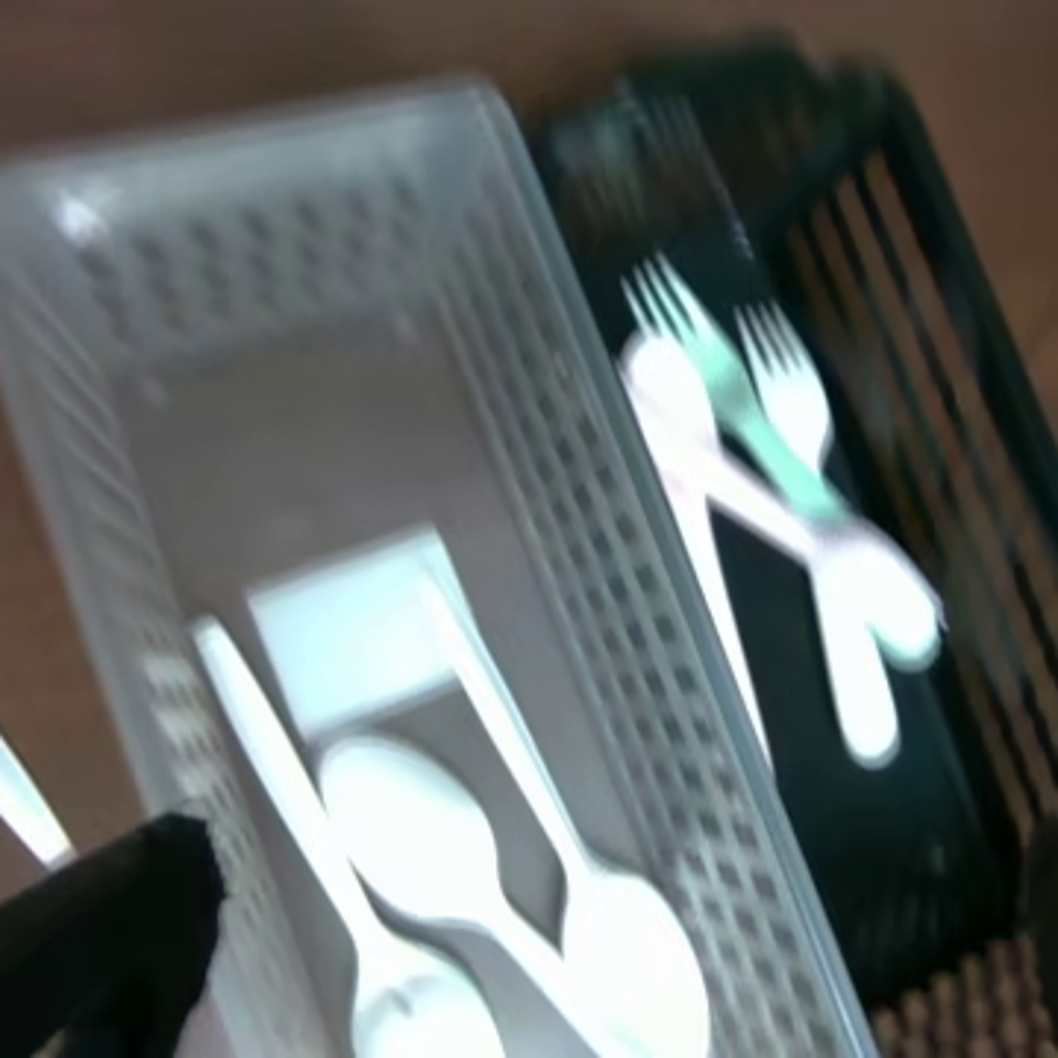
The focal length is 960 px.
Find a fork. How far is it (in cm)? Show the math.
Pixel: (792, 392)
Endpoints: (764, 306), (817, 472)
Apparent span = √((817 − 764)² + (472 − 306)²) = 174 px
Real span ≈ 6.3 cm
Distance from the camera = focal length × real span / apparent span = 960 × 6.3 / 174 = 34.8 cm
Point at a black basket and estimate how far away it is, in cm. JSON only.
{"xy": [745, 166], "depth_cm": 32.0}
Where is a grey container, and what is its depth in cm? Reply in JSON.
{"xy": [301, 362], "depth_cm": 29.8}
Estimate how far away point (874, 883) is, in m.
0.33
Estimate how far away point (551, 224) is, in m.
0.23
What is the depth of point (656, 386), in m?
0.31
